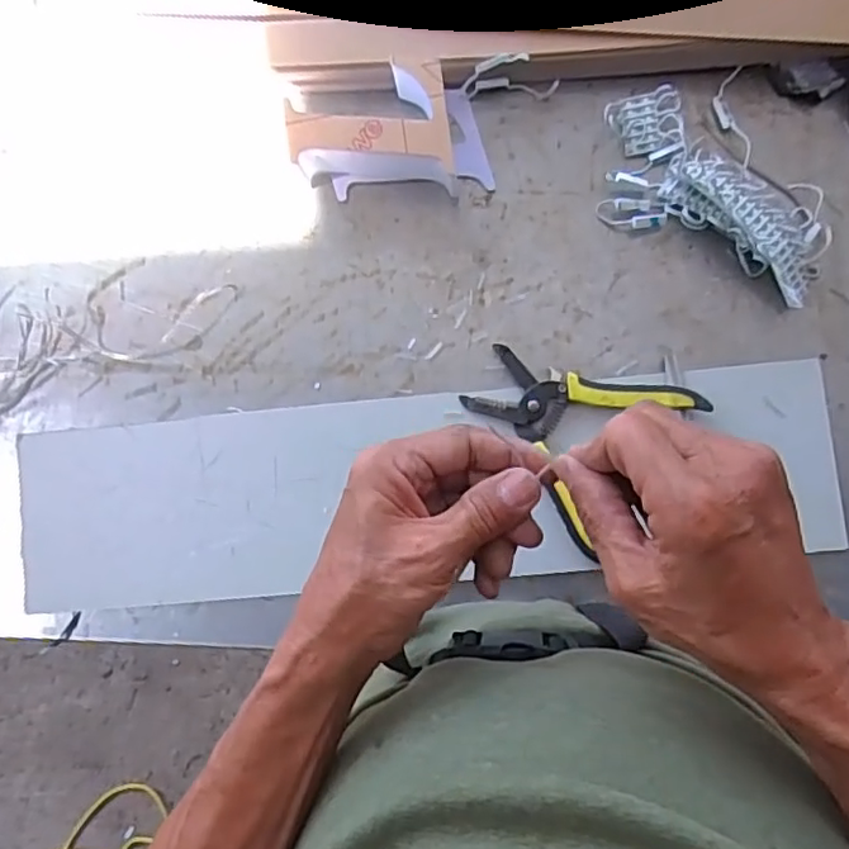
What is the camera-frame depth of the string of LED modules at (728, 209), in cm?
52.0
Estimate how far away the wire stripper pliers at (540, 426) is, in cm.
51.6
